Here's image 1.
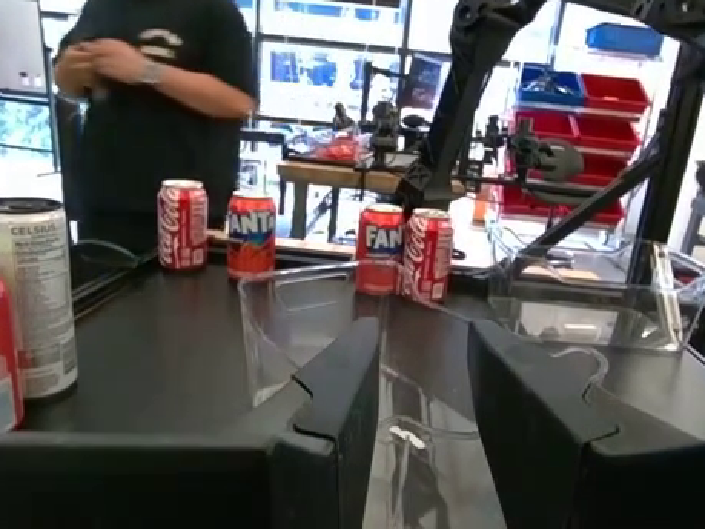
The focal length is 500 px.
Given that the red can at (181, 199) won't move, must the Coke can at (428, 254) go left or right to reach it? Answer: left
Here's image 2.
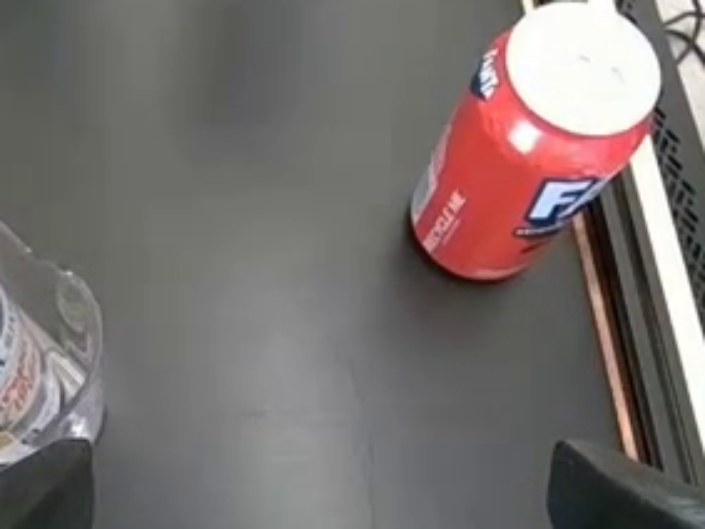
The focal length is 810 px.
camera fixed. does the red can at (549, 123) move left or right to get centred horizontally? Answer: left
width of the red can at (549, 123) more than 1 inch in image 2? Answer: yes
